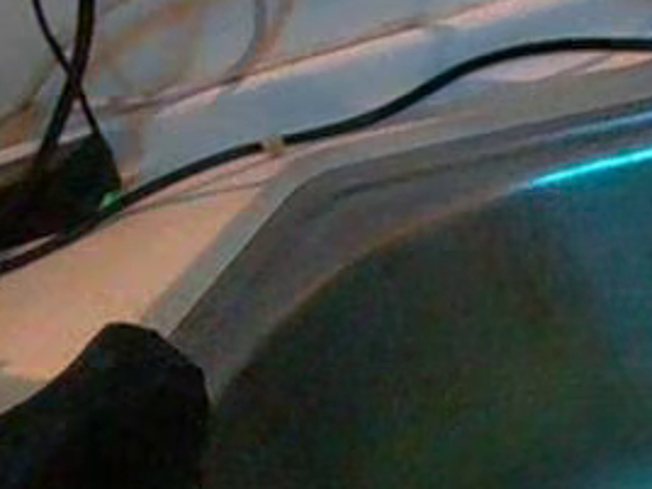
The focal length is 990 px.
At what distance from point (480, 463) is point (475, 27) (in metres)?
0.200

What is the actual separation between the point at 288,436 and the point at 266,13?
237 millimetres

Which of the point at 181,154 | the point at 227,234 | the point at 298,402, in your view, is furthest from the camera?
the point at 181,154

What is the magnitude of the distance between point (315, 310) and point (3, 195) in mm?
258

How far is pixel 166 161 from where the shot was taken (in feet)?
1.759

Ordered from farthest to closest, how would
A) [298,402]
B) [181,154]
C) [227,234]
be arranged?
[181,154] > [227,234] > [298,402]

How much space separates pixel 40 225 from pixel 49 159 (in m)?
0.036

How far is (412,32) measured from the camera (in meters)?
0.463

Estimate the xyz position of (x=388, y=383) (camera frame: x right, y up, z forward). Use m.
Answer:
(0.024, -0.052, 0.363)

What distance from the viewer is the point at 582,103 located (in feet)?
1.308

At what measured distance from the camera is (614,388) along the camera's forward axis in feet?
1.238

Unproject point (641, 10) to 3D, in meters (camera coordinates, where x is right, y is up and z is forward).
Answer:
(0.135, 0.101, 0.405)

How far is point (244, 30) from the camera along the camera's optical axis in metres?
0.496

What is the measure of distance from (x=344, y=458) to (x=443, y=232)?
9.3 cm

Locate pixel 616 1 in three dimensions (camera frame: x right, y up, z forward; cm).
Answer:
(12.6, 10.6, 41.1)

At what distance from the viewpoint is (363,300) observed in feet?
1.191

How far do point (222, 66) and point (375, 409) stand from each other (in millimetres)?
227

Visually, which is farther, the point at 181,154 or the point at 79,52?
the point at 181,154

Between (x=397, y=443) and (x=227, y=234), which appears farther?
(x=227, y=234)

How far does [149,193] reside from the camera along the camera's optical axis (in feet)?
1.692

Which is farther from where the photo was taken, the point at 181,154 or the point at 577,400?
the point at 181,154

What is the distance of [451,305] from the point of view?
371 millimetres

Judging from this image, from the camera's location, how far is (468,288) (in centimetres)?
37.1
